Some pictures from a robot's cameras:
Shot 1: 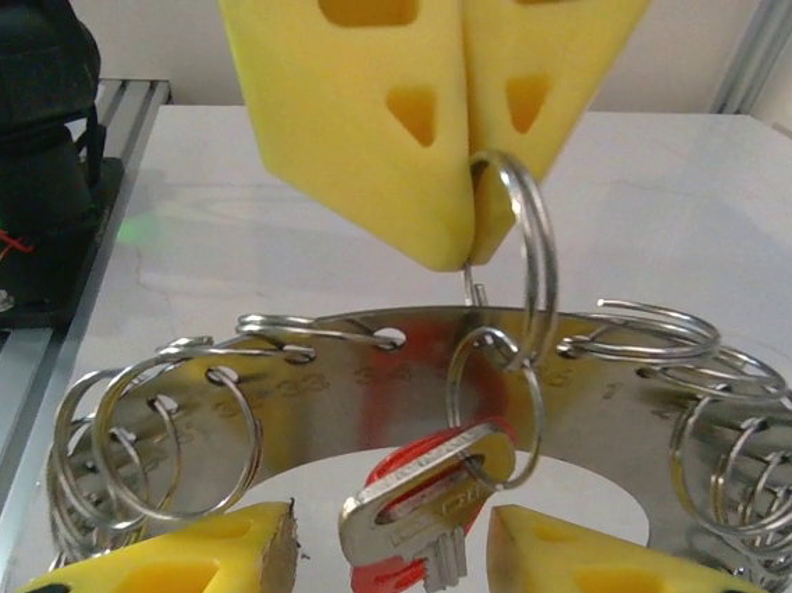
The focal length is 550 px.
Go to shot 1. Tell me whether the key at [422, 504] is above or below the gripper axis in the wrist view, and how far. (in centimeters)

up 1.1 cm

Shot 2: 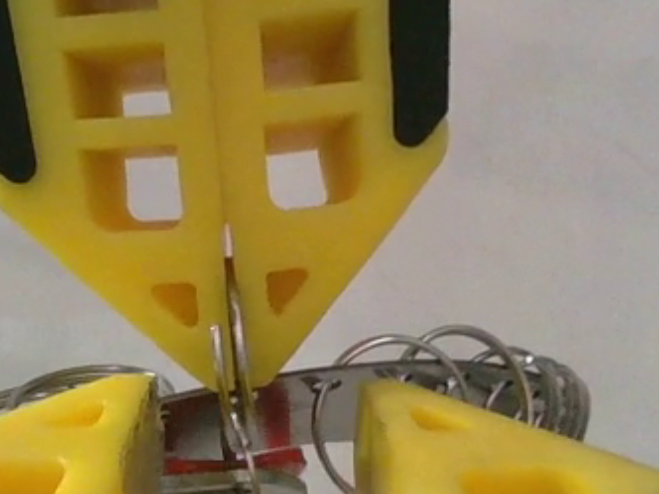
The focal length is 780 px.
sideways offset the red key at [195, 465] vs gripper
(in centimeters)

left 0.8 cm

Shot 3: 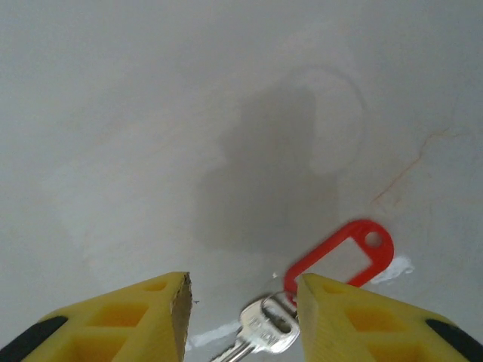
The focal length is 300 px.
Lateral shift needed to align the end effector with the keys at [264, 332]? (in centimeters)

right 0.9 cm

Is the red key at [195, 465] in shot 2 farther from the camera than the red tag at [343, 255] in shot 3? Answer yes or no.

no

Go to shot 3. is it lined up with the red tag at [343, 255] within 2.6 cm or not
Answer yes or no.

no

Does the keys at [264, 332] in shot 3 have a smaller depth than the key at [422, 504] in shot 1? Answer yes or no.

no

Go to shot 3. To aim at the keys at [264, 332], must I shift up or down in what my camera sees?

down

